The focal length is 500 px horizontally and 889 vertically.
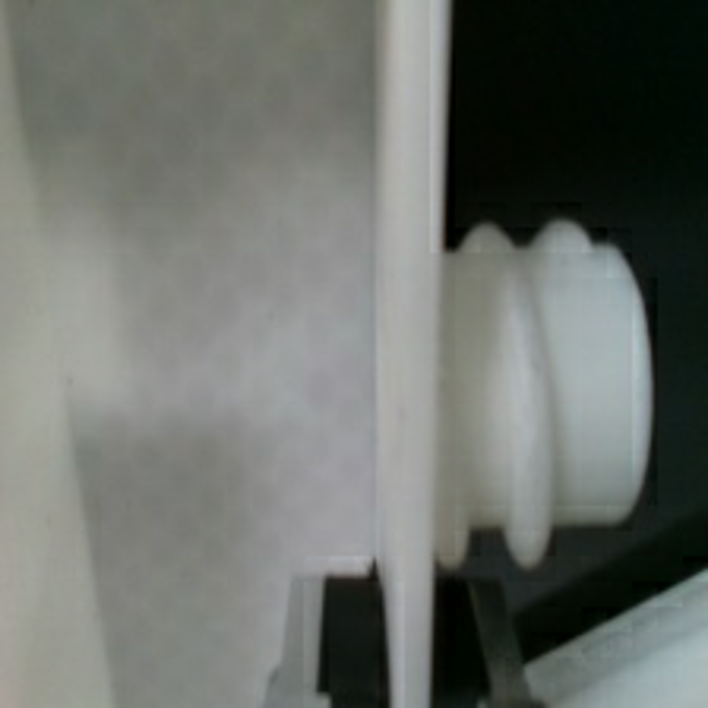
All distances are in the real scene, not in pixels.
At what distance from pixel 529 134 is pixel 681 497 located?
2.11 inches

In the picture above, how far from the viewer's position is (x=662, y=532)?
0.345 feet

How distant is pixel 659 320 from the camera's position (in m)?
0.10

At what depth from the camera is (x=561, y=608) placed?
0.357ft

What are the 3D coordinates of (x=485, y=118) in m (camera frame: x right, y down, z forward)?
(0.024, -0.025, 0.096)

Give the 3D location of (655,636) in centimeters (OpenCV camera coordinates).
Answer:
(6.1, 3.3, 10.2)

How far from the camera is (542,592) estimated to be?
10.8 centimetres

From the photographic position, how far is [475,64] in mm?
94

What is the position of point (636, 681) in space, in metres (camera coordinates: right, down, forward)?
(0.056, 0.038, 0.101)

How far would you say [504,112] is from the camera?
96 mm

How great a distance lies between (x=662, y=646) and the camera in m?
0.10

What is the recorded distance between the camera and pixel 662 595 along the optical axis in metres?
0.11

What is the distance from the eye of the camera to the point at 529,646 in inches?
4.36

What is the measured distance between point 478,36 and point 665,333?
1.93 inches

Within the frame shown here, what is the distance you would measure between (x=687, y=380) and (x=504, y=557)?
4.1 centimetres

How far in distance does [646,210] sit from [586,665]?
0.05 metres

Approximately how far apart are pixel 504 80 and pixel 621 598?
2.65 inches
